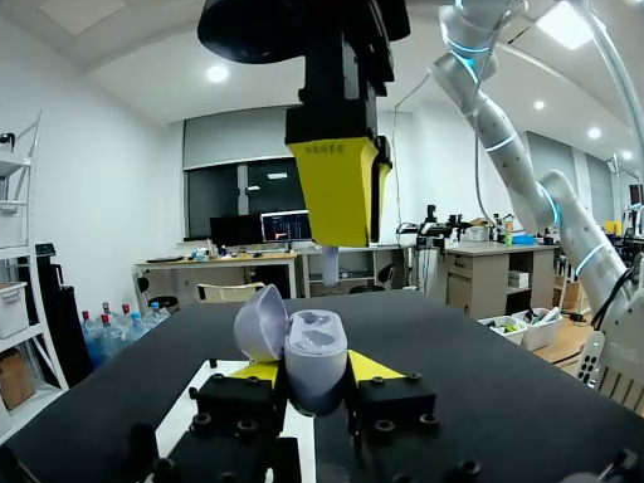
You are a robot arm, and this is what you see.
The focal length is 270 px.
Of the surface at <151, 239> and the surface at <293, 361>, which has the smaller depth?
surface at <293, 361>
Next, the distance between the case located at <313, 342> and the surface at <199, 99>. Use meters. Just the number.
3.13
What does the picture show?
A gripper holds an open, pale earbud-style case over a dark table in a lab, with another yellow-and-black gripper hanging above and a white robot arm on the right.
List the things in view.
An open pale case, black and yellow grippers, a white robot arm, a dark table, a white sheet, desks, monitors, plastic bottles, shelves and white bins.
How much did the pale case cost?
I can't tell its price from the photo.
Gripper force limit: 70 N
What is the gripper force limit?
70 N
From the camera, how far is the case located at <313, 342>, in meters? Just the number.
0.10
How much farther away does the surface at <199, 99> sit than the surface at <294, 112>, in meters? Just the number.
2.33
